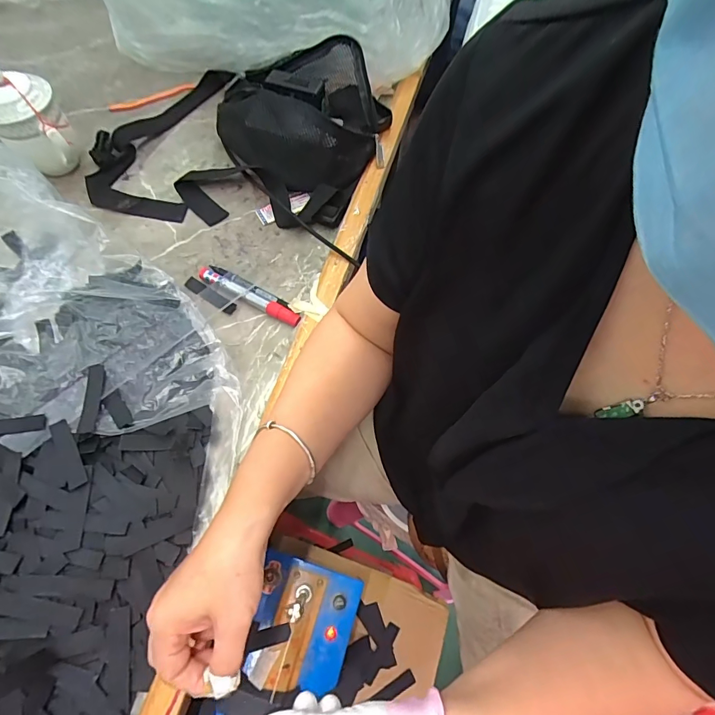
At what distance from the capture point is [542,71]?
18.8 centimetres

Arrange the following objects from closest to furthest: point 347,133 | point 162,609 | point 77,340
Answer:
point 162,609 < point 77,340 < point 347,133

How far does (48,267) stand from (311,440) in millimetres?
394

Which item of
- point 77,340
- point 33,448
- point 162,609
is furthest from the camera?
point 77,340

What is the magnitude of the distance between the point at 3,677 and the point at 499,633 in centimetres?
48.0

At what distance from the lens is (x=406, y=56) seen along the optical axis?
62.2 cm

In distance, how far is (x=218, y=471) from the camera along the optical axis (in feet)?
1.34

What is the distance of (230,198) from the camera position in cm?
56.2

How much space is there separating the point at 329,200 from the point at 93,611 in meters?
0.49

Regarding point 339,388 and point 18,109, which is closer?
point 339,388

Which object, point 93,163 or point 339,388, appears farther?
point 93,163

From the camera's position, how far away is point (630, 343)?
197 mm

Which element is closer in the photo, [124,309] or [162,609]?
[162,609]

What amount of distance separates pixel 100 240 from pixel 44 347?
0.439 ft

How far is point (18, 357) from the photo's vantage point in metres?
0.43

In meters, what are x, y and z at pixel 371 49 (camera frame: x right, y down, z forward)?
(0.019, -0.423, 0.568)

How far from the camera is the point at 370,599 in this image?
1.767ft

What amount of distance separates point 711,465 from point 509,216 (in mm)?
143

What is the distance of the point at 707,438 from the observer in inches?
6.93

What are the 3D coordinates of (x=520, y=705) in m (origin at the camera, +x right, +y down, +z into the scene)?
(0.111, 0.236, 0.280)

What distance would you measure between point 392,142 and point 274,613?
60.7 cm

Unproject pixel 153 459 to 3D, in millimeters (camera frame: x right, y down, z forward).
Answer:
(-200, 100, 406)

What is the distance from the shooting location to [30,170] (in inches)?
18.99
